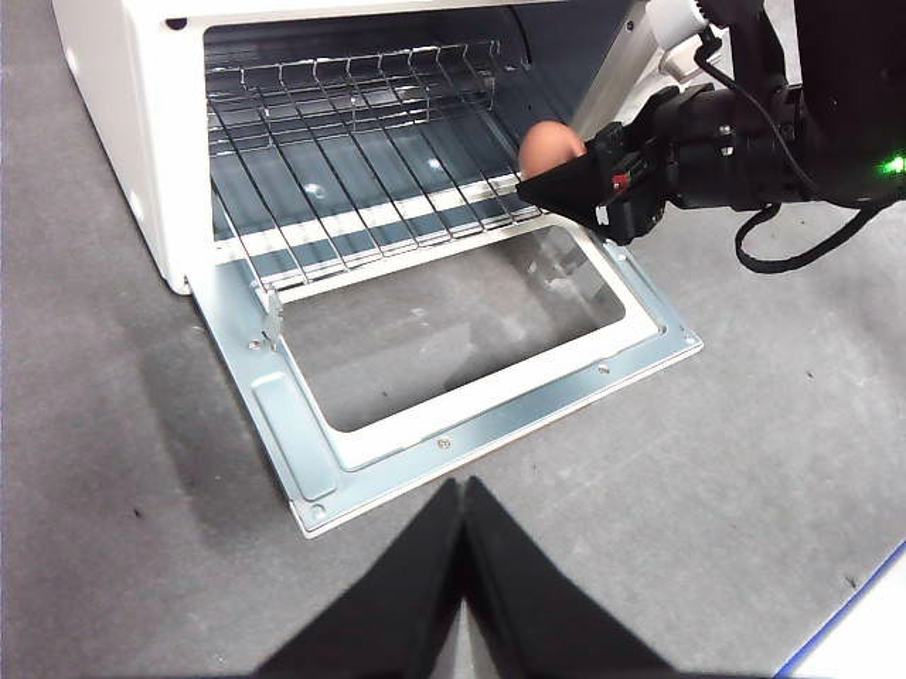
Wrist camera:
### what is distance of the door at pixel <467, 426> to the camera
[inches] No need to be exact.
15 inches

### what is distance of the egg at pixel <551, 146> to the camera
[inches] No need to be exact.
17 inches

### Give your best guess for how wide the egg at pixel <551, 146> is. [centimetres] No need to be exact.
4 centimetres

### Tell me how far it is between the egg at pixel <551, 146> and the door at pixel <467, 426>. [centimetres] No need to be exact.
19 centimetres

